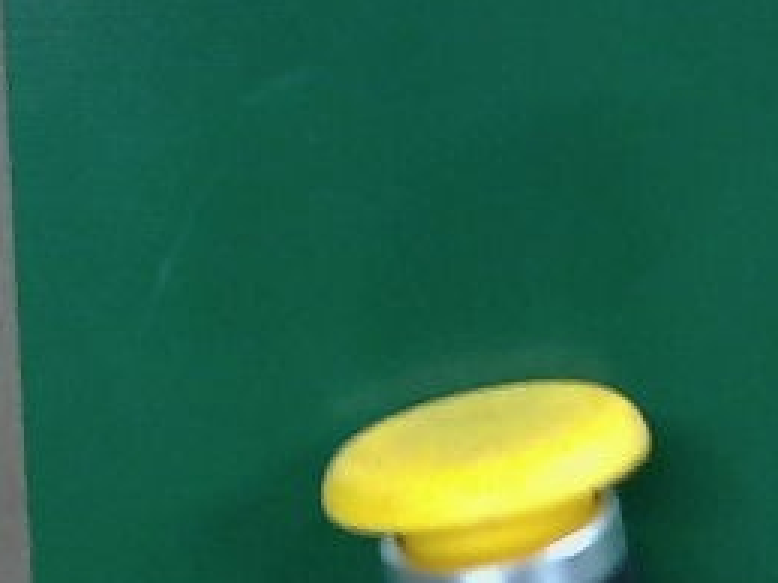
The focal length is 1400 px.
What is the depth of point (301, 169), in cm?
17.6
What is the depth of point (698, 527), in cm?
17.7
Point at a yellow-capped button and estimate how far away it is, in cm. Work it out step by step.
Location: (482, 473)
Endpoints: (325, 508), (646, 444)
Span in the image = √((646 − 325)² + (508 − 444)²) = 327 px
Real span ≈ 3.7 cm
Distance from the camera = focal length × real span / span in the image = 1400 × 3.7 / 327 = 15.8 cm
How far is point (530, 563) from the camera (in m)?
0.15
